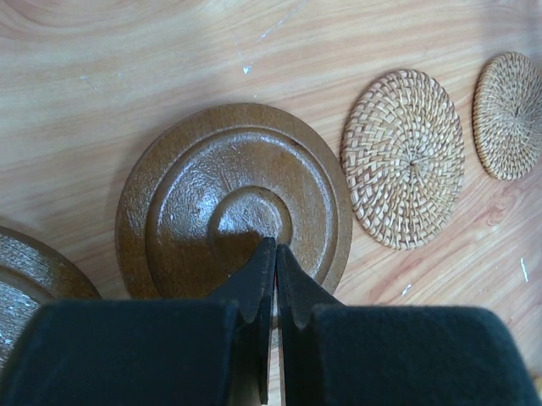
Question: How far is the dark brown coaster at pixel (x=233, y=199) from me, looking through this camera? Roughly is fine.
Answer: 14 cm

Question: camera to point (x=192, y=161) distance pls
Roughly is fine.
Answer: 13 cm

Question: So how far is the dark brown coaster at pixel (x=233, y=199) from point (x=501, y=61)? Roughly is fine.
Answer: 23 cm

Question: Which of point (x=254, y=193) and point (x=517, y=217) is at the greater distance from the camera?
Answer: point (x=517, y=217)

Question: depth of point (x=296, y=70)
Roughly is fine.
Answer: 16 cm

Question: Estimate how far from the lens point (x=450, y=326) is. Roughly is fine.
Answer: 3 cm

Question: Estimate the distance from the camera to point (x=466, y=21). Roughly is fine.
Answer: 22 cm

